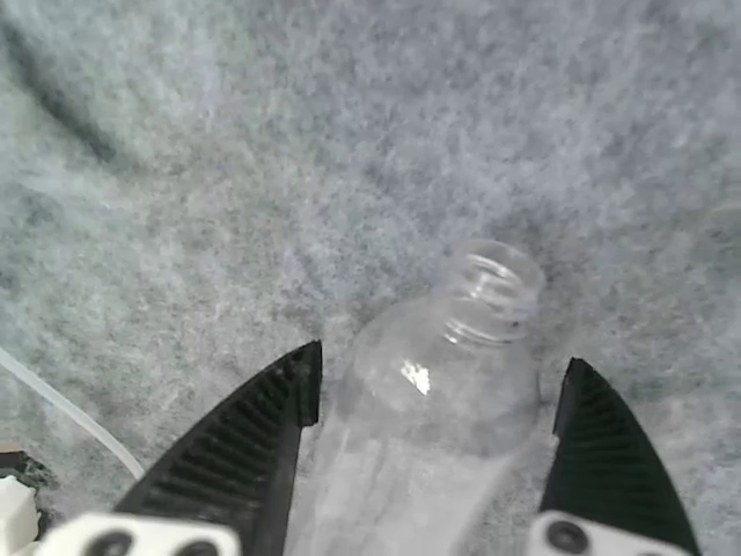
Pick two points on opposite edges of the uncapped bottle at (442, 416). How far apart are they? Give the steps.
Actual size ~ 5.1 cm
Opposite edges: (342, 380), (523, 445)
Size in the image = sqrt((523 - 342)**2 + (445 - 380)**2) = 192 px
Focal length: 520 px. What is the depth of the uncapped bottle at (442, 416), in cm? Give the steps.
Depth = focal length * actual size / size in the image = 520 * 5.1 / 192 = 13.8 cm
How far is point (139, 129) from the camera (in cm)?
11.3
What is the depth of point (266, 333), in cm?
13.5
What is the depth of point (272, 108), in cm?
10.9
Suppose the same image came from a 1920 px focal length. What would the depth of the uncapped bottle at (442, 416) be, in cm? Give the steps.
Depth = focal length * actual size / size in the image = 1920 * 5.1 / 192 = 51.0 cm
